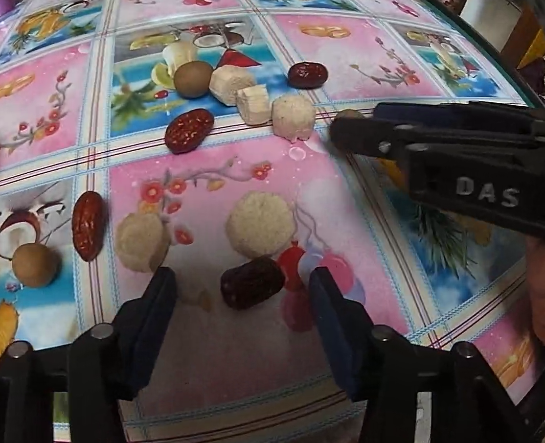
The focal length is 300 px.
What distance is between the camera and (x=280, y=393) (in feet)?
0.356

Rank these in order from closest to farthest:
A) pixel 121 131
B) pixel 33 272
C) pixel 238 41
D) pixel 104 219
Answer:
pixel 33 272 → pixel 104 219 → pixel 121 131 → pixel 238 41

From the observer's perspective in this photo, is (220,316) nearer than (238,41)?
Yes

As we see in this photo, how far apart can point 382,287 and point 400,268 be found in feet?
0.049

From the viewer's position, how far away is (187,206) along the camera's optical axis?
5.52 inches

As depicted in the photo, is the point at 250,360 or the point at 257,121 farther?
the point at 257,121

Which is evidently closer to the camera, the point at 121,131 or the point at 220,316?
the point at 220,316

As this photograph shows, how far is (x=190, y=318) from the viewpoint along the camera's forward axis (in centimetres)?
11.8

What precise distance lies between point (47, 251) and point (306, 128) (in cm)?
14.5

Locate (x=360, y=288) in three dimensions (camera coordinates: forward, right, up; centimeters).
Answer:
(13.4, 4.1, -3.1)

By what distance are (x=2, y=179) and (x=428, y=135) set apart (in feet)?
0.744

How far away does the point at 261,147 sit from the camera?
0.533 feet

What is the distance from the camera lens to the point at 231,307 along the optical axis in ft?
0.379

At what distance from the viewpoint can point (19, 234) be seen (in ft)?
0.384

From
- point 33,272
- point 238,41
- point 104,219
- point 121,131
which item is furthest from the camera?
point 238,41

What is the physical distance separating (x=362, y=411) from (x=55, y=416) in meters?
0.132

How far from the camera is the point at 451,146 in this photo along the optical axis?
9.0 cm

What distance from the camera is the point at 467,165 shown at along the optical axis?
75 millimetres

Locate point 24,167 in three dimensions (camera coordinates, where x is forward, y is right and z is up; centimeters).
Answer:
(13.4, -14.9, 3.0)

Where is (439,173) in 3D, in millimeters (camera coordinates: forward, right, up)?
(81, 52, 14)

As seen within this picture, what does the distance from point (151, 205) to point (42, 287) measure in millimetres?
69

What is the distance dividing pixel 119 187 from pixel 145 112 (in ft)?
0.181

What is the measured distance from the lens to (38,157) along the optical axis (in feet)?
0.455
